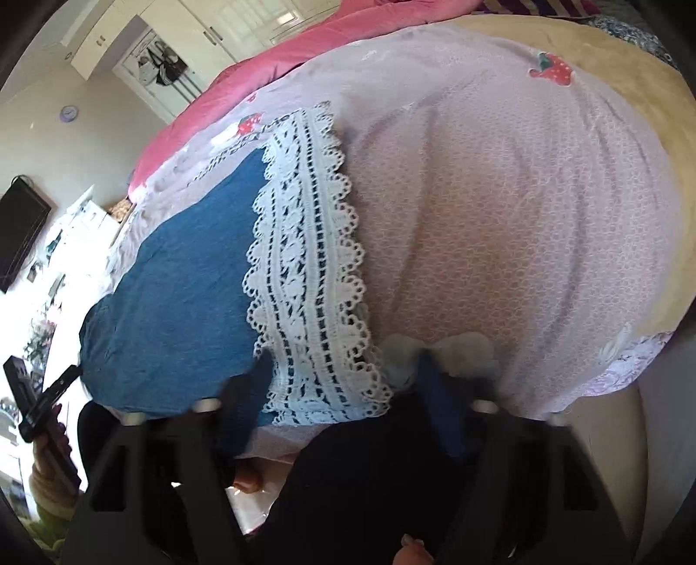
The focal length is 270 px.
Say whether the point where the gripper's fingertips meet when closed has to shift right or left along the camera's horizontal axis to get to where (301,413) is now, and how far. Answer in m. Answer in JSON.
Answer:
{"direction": "left", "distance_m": 0.022}

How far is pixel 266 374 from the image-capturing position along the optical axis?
10.2 cm

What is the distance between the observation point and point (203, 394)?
5.64 inches

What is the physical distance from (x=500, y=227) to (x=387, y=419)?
0.345 feet

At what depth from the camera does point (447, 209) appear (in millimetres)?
118

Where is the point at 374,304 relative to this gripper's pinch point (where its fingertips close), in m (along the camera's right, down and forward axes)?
(0.013, -0.028, -0.003)

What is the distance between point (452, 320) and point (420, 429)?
53 mm

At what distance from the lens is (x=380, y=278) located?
12.5cm

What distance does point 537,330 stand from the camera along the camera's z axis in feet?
0.345

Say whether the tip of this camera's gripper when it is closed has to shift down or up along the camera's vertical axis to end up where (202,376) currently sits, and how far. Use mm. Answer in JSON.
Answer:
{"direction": "down", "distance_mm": 22}

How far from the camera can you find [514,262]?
105 mm

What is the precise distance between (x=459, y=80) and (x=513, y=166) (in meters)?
0.119

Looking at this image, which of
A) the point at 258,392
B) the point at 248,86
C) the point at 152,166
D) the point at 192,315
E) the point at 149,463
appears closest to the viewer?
the point at 149,463

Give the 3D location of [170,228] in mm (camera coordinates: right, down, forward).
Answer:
(-181, -59, 229)

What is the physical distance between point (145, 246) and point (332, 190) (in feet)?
0.832

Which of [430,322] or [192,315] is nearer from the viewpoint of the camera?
[430,322]

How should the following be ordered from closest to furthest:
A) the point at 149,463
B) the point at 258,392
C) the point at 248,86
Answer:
the point at 149,463 < the point at 258,392 < the point at 248,86

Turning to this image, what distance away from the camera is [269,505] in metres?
0.531

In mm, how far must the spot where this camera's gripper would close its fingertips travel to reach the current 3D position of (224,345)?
75

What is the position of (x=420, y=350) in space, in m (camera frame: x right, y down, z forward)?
(0.033, 0.029, 0.113)

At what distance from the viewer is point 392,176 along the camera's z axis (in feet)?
0.446

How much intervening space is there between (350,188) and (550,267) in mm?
113

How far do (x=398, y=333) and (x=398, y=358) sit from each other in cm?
1.3

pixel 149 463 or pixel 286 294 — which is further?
pixel 286 294

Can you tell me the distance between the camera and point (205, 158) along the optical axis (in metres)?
0.442

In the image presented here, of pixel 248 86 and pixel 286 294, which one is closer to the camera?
pixel 286 294

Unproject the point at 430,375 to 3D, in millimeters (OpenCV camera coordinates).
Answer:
(32, 34, 93)
